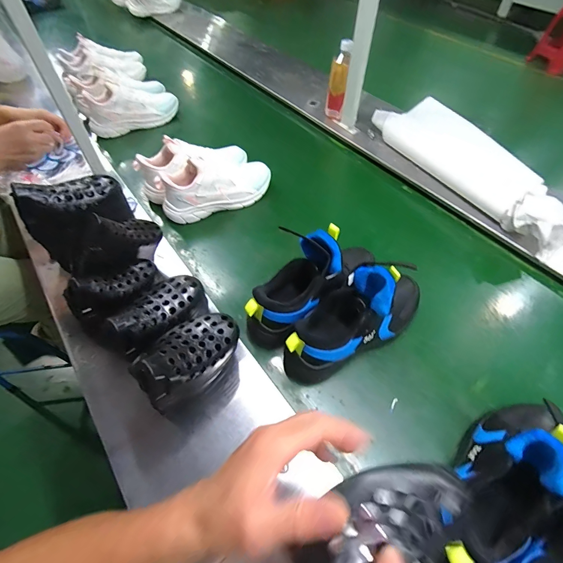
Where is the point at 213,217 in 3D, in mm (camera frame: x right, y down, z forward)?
(-163, -154, 768)

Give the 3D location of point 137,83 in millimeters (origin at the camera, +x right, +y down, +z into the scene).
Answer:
(-463, -636, 1029)

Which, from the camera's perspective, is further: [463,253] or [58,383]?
[58,383]

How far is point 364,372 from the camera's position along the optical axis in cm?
53.4

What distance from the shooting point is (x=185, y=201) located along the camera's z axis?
0.702 meters

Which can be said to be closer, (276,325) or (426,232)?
(276,325)

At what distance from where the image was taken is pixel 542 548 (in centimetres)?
34.6

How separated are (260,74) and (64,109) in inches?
36.08

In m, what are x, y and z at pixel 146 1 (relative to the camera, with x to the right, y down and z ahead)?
(-0.682, -1.414, 1.613)

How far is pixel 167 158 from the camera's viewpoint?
75.6 centimetres

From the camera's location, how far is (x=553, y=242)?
2.301 feet

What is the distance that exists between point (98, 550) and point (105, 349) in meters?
0.314

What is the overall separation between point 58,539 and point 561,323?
0.783 meters

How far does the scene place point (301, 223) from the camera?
0.756 metres

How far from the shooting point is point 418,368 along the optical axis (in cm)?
54.0

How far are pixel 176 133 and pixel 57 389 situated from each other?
114.0 centimetres

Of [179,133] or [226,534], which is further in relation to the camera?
[179,133]

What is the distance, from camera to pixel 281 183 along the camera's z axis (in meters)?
0.818

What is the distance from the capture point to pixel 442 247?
2.290ft

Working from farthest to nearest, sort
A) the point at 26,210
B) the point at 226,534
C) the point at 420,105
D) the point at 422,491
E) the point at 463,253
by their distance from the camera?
the point at 420,105, the point at 463,253, the point at 26,210, the point at 422,491, the point at 226,534

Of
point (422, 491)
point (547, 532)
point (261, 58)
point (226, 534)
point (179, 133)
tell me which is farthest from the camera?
point (261, 58)

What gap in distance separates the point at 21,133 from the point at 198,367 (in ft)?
2.068

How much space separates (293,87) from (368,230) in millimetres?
744
